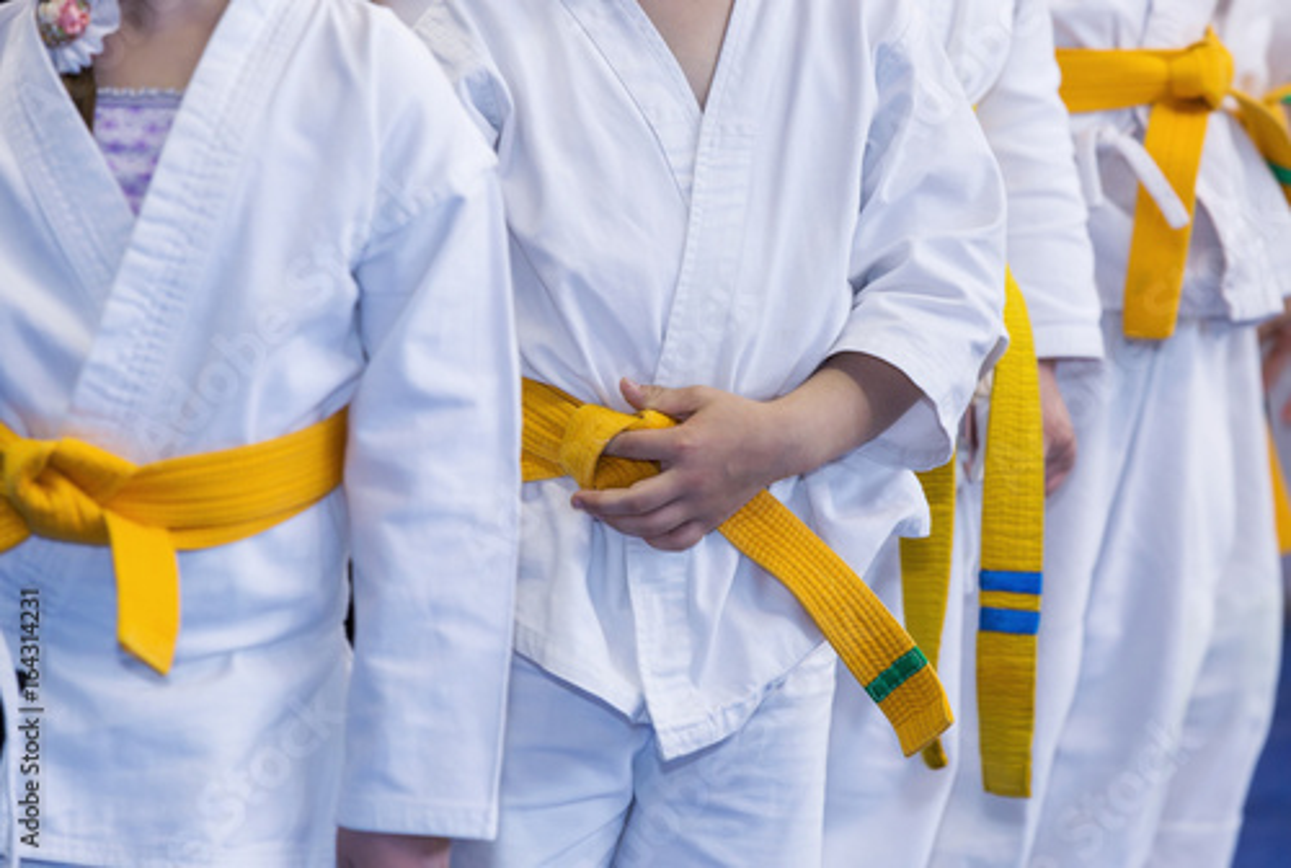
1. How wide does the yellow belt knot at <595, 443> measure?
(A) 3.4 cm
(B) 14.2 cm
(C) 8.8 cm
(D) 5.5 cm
(D)
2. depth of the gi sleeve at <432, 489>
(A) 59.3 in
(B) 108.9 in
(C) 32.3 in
(A)
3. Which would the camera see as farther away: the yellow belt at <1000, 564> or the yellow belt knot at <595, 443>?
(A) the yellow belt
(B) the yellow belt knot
(A)
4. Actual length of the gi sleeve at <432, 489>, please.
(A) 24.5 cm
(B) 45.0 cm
(B)
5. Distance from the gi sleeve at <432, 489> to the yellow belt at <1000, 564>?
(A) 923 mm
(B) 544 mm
(B)
